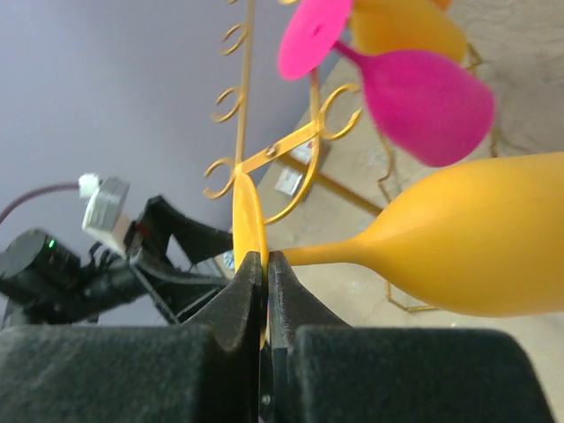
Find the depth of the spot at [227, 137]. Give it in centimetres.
76.9
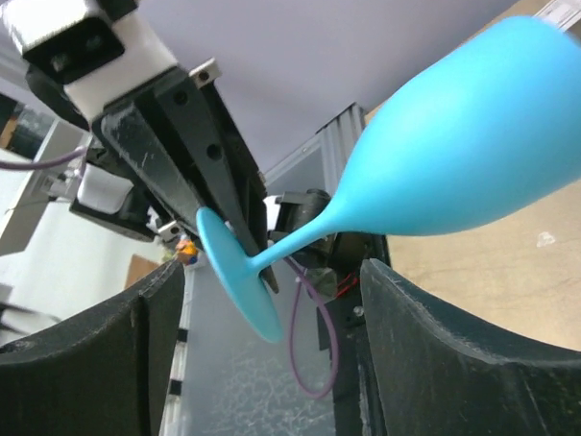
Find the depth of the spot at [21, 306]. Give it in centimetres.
225.1
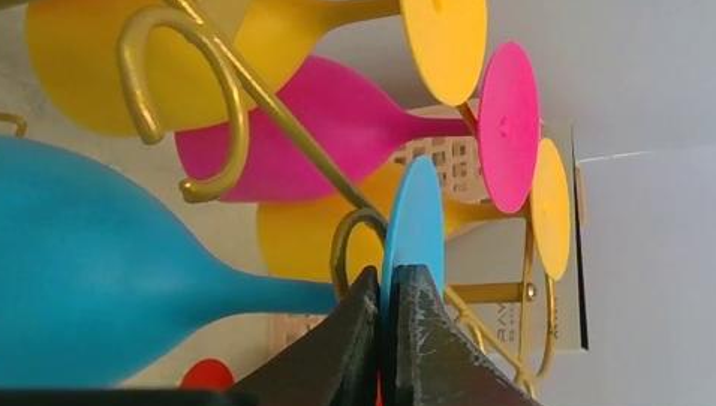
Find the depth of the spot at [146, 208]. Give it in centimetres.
14.3
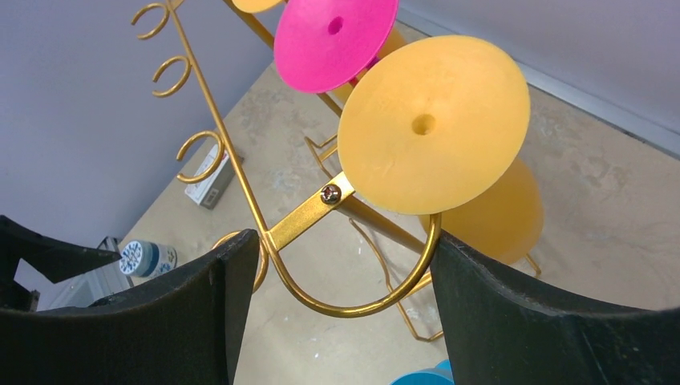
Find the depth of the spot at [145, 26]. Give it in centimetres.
56.2
